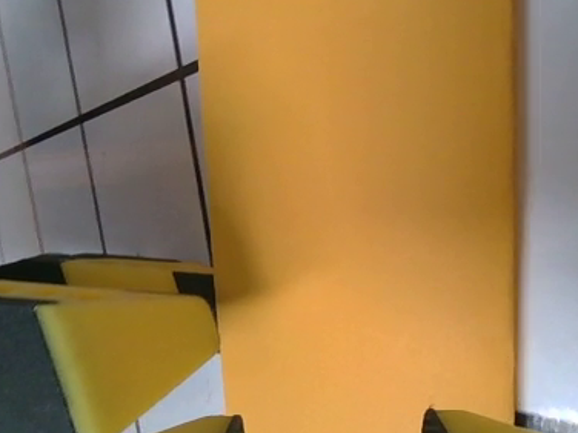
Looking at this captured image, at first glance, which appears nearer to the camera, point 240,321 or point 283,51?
point 283,51

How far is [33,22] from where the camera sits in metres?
0.321

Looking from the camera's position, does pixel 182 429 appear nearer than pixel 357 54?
Yes

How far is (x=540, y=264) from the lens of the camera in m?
0.118

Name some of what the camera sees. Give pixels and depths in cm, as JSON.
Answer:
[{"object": "paper", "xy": [360, 123], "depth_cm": 14.1}]

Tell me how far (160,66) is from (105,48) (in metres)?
0.047

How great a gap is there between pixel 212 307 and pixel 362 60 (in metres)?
0.089

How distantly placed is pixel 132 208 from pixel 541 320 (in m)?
0.187

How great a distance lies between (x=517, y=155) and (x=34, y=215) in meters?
0.326

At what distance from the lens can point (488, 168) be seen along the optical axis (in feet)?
0.400

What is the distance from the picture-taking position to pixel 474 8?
0.118 m

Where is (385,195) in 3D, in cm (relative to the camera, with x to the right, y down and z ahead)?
(2.2, -0.5, 13.9)

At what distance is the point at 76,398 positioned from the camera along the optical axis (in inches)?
5.20

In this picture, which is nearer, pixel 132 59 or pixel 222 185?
pixel 222 185

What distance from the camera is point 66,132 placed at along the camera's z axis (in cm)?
30.9

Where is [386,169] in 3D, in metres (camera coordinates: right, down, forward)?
(0.022, -0.011, 0.138)

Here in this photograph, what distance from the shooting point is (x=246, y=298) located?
0.176 m

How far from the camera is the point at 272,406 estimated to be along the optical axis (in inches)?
6.87
